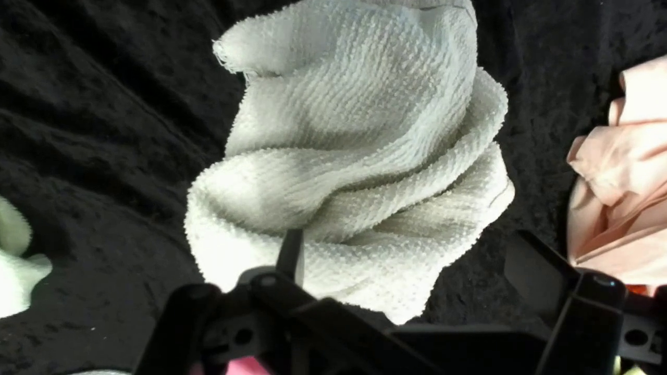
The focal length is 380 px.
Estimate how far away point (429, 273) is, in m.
0.21
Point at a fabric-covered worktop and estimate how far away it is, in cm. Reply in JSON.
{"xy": [105, 136], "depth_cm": 24.7}
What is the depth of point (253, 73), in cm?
22.1
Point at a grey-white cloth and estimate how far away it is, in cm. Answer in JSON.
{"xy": [354, 136], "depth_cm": 20.3}
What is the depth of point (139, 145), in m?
0.25
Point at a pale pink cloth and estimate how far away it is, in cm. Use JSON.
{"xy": [635, 183], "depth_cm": 25.4}
